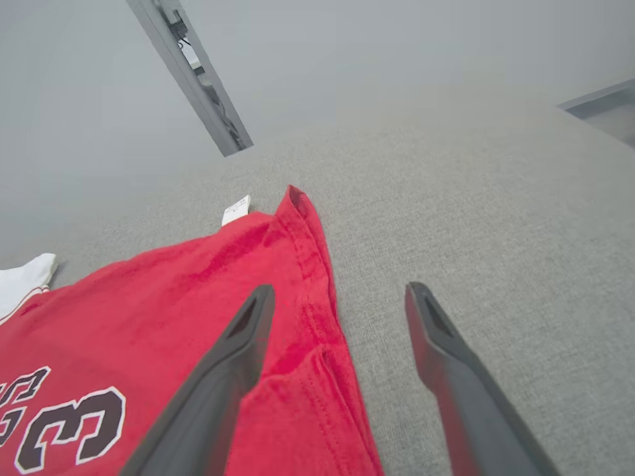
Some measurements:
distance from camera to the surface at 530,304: 15.9cm
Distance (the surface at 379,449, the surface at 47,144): 80.4cm
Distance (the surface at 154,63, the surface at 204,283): 53.8cm
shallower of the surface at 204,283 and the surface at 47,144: The surface at 204,283
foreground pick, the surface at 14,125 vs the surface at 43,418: The surface at 43,418
